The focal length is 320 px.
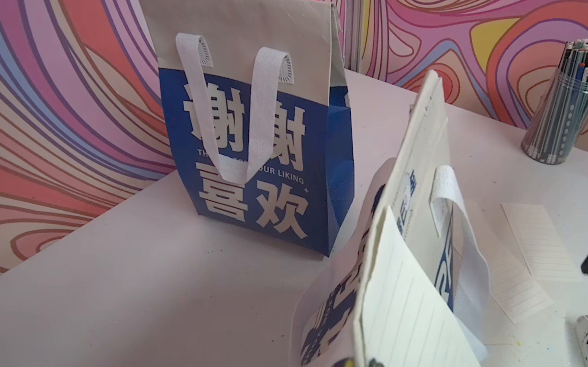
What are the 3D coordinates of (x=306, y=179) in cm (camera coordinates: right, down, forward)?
(1.6, -0.3, 35.3)

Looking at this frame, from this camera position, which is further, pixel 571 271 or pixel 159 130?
pixel 159 130

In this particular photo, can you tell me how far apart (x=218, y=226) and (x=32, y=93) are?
24.3 centimetres

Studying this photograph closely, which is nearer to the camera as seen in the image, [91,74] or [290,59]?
[290,59]

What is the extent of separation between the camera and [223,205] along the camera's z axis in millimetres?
433

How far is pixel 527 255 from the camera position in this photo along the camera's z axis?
38.7 centimetres

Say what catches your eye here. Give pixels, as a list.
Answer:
- receipt (419, 354)

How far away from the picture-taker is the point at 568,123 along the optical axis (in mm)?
475

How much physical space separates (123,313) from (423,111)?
386 mm

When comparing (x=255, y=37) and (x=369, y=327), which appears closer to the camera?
(x=369, y=327)

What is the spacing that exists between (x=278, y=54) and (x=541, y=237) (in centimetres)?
42.9

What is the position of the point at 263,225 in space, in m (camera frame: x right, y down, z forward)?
(-0.035, 0.050, 0.422)

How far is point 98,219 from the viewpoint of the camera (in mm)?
505

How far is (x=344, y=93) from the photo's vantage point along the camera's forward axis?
337 millimetres

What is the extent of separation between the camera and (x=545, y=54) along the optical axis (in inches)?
22.31

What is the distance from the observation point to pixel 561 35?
21.09 inches

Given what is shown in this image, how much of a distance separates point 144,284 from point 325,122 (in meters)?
0.286

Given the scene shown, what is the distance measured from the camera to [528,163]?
527 millimetres
